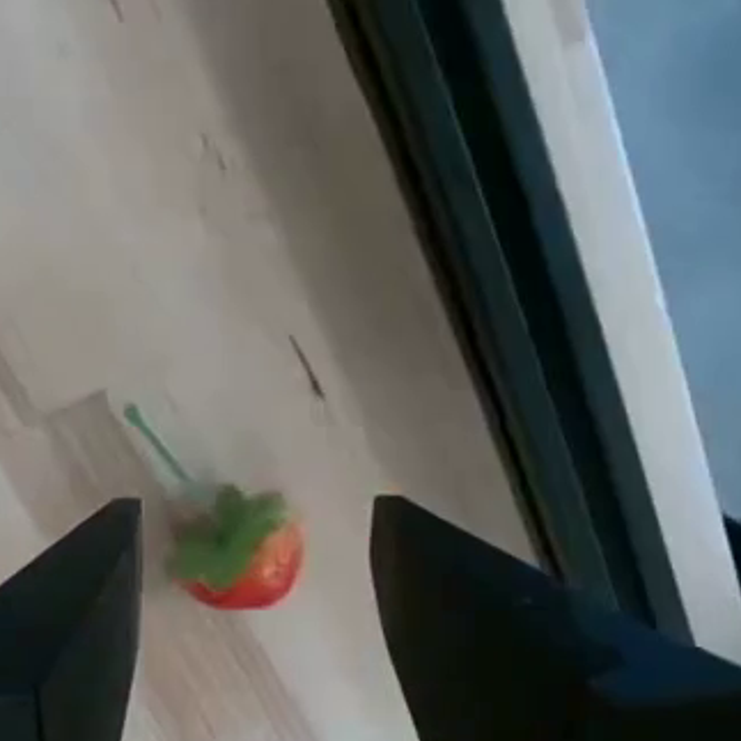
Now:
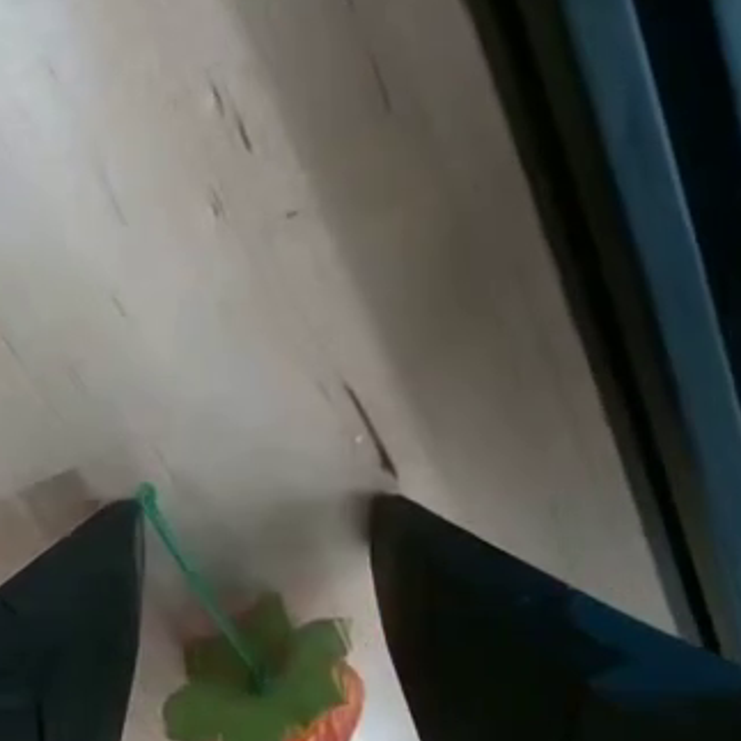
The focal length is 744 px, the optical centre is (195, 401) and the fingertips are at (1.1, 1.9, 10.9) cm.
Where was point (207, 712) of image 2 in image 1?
[191, 560]
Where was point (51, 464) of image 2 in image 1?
[86, 386]
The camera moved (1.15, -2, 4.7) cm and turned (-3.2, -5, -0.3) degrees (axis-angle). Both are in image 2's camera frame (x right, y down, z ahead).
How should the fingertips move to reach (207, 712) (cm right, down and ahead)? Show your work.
Match in image 1: (191, 560)
Lens distortion: small
Corrected for the turn = (191, 560) rotated by (3.2, 5, 0.3) degrees = (255, 518)
Disparity in y = 518 - 712 = -194 px
Pixels from centre = 518 - 401 = 117 px
Depth = (focal length × move down - pixels from centre × move ahead) / disparity = (744 × (-2) - 117 × 4.7) / (-194) = (-1488 - 549.9) / (-194) = -2037.9 / (-194) = 10.5 cm
Right of the camera = (x - centre x) × depth / focal length = (207 - 195) × 10.5 / 744 = 0.2 cm
Down from the camera = (y - centre y) × depth / focal length = (712 - 401) × 10.5 / 744 = 4.4 cm
Offset = (right, down, depth) - fingertips = (0.2, 4.4, 10.5) - (1.1, 1.9, 10.9) = (-0.9, 2.5, -0.4) cm
If I closed now, would that point be between the fingertips? no
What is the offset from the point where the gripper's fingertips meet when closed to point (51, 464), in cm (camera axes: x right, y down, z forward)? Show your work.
Match in image 1: (86, 386)
Lens distortion: small
Corrected for the turn = (86, 386) rotated by (3.2, 5, 0.3) degrees = (152, 344)
Disparity in y = 344 - 464 = -120 px
Pixels from centre = 344 - 401 = -57 px
Depth = (focal length × move down - pixels from centre × move ahead) / disparity = (744 × (-2) - (-57) × 4.7) / (-120) = (-1488 - (-267.9)) / (-120) = -1220.1 / (-120) = 10.2 cm
Right of the camera = (x - centre x) × depth / focal length = (51 - 195) × 10.2 / 744 = -2.0 cm
Down from the camera = (y - centre y) × depth / focal length = (464 - 401) × 10.2 / 744 = 0.9 cm
Offset = (right, down, depth) - fingertips = (-2.0, 0.9, 10.2) - (1.1, 1.9, 10.9) = (-3.1, -1.0, -0.7) cm
If I closed now, would that point be between the fingertips? maybe
